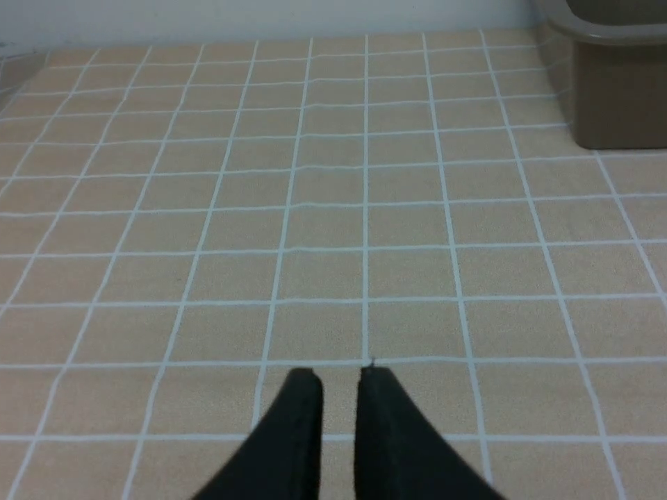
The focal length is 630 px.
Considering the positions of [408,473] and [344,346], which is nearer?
[408,473]

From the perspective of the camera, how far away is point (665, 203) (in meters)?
0.358

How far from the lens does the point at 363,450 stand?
3.92 inches

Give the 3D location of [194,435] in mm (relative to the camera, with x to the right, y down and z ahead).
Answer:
(-60, 79, 267)

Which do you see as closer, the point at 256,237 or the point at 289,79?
the point at 256,237

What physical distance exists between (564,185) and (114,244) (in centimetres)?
26.8

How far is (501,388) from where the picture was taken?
0.276 meters

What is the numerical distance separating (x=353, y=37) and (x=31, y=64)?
28.8 cm

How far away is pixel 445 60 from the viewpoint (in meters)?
0.507

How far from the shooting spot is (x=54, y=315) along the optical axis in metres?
0.325

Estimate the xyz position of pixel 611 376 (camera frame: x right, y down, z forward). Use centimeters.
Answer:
(12.2, 5.5, 27.7)

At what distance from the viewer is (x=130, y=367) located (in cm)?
29.7

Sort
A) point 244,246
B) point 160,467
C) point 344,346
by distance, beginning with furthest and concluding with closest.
point 244,246, point 344,346, point 160,467

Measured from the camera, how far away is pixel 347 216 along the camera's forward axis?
370mm

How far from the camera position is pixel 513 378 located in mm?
279

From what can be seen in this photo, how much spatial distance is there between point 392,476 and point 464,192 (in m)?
0.315

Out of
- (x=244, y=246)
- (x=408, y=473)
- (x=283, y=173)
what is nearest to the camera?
(x=408, y=473)

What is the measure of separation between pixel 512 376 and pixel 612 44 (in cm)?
17.6

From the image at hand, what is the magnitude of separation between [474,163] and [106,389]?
9.99 inches

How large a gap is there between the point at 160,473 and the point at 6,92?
421 mm

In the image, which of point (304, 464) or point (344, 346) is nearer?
point (304, 464)

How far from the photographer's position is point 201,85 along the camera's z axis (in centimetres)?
50.3

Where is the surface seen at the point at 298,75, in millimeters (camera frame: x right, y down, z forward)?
(-28, -140, 504)
